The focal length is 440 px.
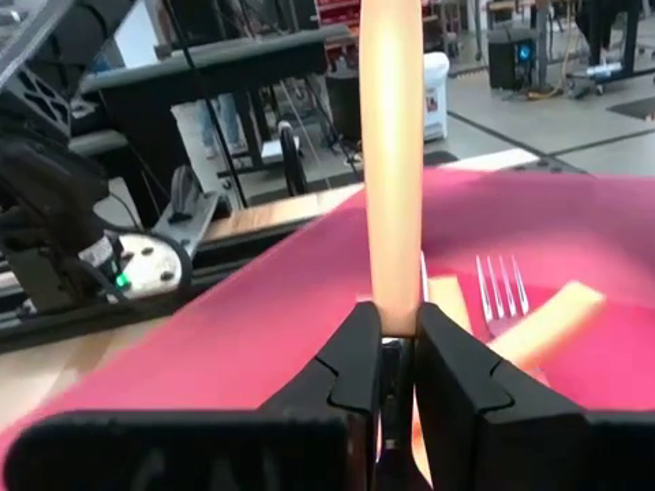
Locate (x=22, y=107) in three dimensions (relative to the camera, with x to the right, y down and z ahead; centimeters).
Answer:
(-18.0, -8.2, 26.9)

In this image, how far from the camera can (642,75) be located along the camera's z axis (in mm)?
3802

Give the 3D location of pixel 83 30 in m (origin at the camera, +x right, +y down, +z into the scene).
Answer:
(-0.168, -0.149, 0.314)

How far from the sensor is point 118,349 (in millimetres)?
292

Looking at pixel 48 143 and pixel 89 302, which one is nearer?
pixel 48 143

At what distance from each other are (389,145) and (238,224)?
35.7 centimetres

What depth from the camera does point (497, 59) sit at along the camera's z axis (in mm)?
4292

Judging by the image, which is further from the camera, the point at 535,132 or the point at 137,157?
the point at 535,132

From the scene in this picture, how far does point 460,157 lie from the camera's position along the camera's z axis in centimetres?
303.4

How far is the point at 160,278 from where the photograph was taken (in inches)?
12.39

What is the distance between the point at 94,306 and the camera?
12.07 inches

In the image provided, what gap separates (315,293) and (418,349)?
0.146 metres

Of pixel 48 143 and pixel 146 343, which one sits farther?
pixel 48 143

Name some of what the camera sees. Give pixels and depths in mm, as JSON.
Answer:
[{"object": "orange-handled fork", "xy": [390, 150], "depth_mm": 87}]

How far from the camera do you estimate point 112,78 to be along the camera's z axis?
67.8cm

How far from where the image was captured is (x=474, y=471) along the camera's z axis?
0.207 ft

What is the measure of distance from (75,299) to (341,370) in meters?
0.293

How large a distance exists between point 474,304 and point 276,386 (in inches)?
4.54
